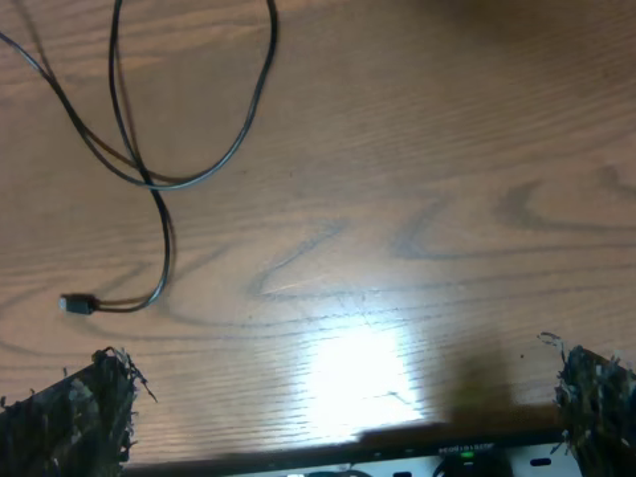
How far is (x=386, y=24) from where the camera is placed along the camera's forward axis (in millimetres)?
351

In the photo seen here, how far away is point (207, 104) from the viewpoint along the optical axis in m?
0.39

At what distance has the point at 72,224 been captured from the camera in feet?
1.42

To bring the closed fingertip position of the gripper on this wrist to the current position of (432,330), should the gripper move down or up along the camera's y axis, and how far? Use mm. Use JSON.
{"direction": "down", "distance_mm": 45}

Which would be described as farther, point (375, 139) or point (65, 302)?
point (65, 302)

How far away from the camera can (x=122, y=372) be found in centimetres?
9.3

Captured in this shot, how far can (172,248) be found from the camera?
1.347 ft

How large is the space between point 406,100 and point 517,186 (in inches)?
4.52

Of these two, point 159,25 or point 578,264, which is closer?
point 578,264

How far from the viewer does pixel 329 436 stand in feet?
1.30

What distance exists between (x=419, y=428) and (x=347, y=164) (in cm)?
24.0

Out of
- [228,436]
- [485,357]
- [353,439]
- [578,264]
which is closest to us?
[578,264]

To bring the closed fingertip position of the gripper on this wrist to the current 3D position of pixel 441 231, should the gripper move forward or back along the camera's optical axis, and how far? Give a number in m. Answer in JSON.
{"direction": "forward", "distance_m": 0.262}

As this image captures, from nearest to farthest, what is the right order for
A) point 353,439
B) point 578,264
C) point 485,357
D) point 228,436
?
point 578,264
point 485,357
point 353,439
point 228,436

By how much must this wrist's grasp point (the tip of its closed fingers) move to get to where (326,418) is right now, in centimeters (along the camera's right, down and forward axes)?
(0.5, 13.0, 30.0)

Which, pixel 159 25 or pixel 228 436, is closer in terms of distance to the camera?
pixel 159 25

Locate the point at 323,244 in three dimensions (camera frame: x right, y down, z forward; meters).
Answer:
(0.006, 0.005, 0.380)

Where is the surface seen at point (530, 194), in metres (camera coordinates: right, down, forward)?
(0.172, -0.036, 0.339)

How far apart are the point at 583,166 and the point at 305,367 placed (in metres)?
0.29

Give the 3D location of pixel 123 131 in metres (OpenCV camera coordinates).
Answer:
(-0.182, -0.100, 0.410)

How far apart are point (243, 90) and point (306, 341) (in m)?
0.23

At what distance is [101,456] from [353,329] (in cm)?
30.6

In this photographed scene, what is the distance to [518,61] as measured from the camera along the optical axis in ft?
1.09

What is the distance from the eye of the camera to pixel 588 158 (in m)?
0.33

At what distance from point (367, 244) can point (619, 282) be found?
0.20 meters

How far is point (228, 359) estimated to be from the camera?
1.344ft

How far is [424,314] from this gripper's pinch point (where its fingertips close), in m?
0.29
